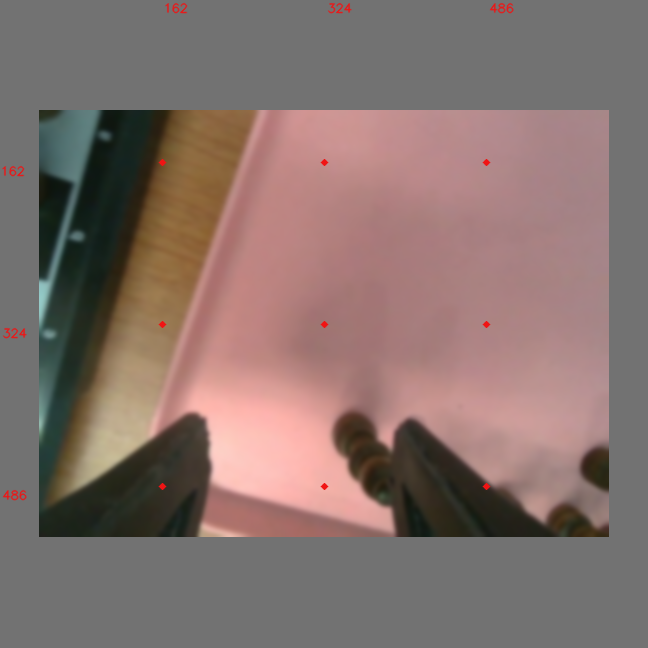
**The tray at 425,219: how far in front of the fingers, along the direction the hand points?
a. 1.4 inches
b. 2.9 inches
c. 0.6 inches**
b.

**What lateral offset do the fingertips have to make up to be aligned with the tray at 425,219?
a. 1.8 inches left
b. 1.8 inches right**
b.

